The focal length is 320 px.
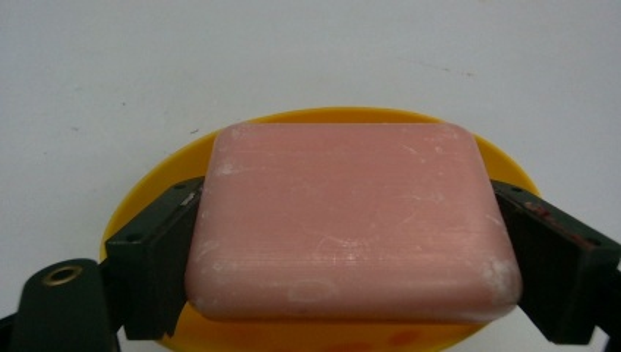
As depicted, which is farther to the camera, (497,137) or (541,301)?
(497,137)

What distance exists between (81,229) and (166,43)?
0.115 m

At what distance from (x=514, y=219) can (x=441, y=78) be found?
5.19 inches

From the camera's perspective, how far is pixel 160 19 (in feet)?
0.646

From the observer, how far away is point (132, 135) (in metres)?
0.164

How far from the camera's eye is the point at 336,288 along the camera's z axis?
6.3 cm

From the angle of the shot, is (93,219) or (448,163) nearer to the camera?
(448,163)

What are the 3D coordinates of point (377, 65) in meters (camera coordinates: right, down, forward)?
(0.039, -0.066, 0.188)

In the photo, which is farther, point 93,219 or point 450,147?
point 93,219

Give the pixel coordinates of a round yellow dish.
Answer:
(142, 194)

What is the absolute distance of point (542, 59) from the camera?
0.637 ft

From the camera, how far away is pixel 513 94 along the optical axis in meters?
0.183

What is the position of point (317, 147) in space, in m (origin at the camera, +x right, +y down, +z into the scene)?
(0.002, -0.007, 0.080)

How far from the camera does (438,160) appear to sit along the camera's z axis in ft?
0.254

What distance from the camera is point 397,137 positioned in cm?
8.1

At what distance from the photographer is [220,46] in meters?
0.190

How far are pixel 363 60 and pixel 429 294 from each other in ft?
0.514
